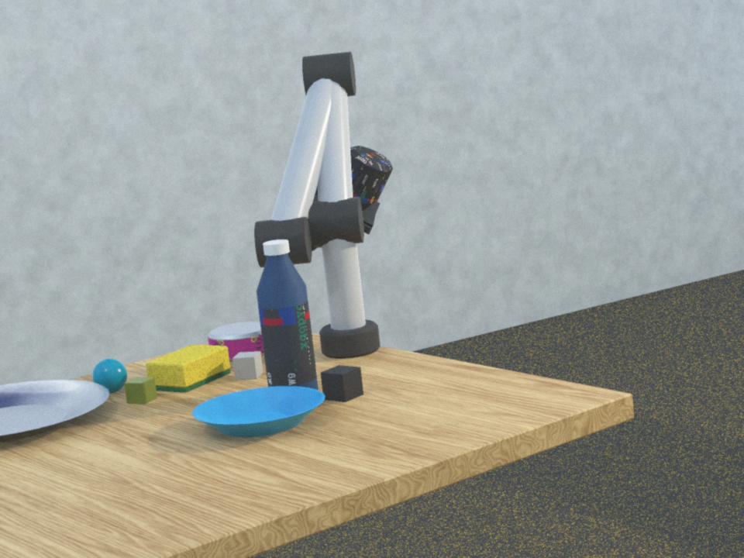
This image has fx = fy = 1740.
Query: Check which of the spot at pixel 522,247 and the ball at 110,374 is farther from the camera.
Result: The spot at pixel 522,247.
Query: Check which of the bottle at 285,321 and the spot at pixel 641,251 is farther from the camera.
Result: The spot at pixel 641,251.
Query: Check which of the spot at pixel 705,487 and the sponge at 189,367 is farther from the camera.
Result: The spot at pixel 705,487.
